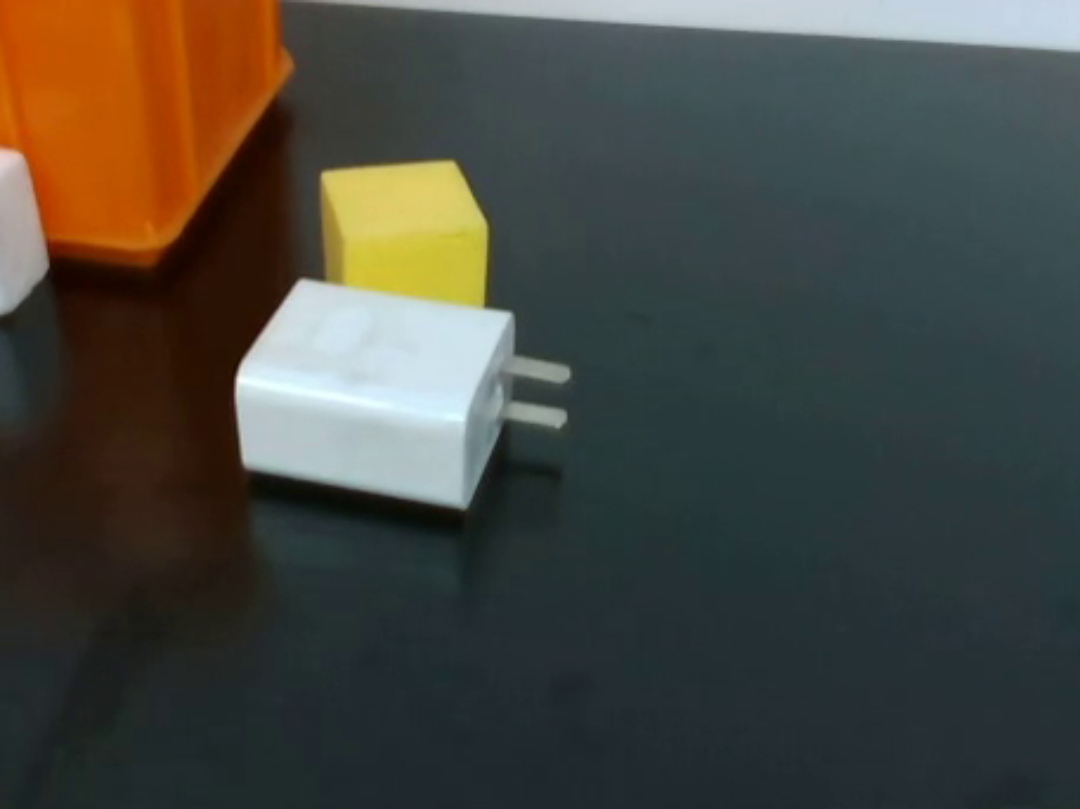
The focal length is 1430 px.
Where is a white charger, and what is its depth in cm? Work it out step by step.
Pixel: (376, 393)
Opposite edges: (240, 371), (562, 423)
Size in the image = √((562 - 240)² + (423 - 371)²) = 326 px
Physical size ≈ 7.9 cm
Depth = focal length · physical size / size in the image = 1430 · 7.9 / 326 = 34.7 cm
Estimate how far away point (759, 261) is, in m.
0.428
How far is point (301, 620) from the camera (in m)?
0.300
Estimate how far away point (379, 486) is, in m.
0.326
